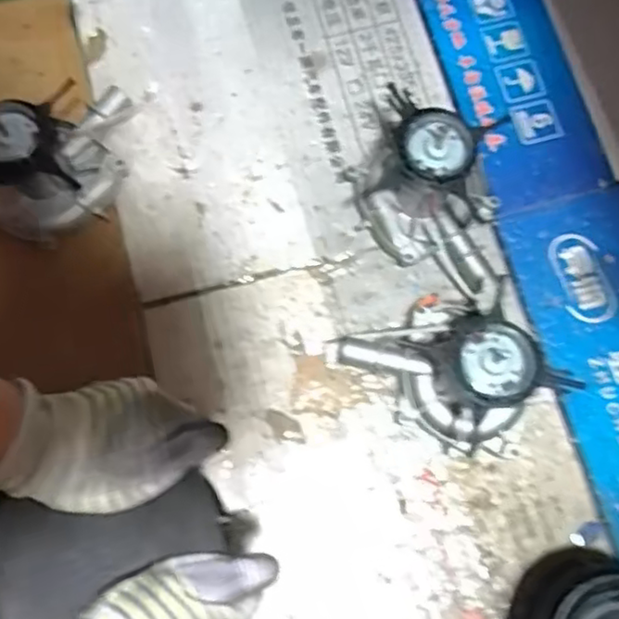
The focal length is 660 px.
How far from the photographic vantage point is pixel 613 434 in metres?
0.545

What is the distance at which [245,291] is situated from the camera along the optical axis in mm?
573

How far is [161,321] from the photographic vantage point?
22.44 inches

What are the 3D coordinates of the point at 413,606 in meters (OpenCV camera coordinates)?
(0.080, 0.229, 0.509)

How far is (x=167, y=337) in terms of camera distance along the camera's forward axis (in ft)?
1.855

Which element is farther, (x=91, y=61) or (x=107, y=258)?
(x=91, y=61)

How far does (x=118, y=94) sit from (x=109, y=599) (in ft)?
1.363

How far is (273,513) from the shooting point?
1.748 ft

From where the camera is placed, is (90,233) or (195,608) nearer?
(195,608)

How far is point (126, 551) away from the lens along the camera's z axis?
0.391m

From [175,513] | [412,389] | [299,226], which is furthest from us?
[299,226]

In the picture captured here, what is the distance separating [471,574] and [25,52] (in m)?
0.618

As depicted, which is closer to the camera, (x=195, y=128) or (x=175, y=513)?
(x=175, y=513)

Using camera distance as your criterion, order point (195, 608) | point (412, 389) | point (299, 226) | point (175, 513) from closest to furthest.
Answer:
1. point (195, 608)
2. point (175, 513)
3. point (412, 389)
4. point (299, 226)

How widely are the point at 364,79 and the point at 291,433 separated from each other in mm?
334

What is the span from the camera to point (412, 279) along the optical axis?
57.6 centimetres

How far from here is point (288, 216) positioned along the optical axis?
1.944ft

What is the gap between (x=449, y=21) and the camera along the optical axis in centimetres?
63.3

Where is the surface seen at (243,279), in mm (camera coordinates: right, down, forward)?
(-58, -26, 576)

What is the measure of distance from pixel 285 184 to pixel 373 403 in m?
0.211

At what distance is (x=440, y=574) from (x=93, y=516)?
277mm

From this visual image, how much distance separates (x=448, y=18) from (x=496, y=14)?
0.153 feet

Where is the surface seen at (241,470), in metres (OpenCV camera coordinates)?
(-0.055, 0.130, 0.535)
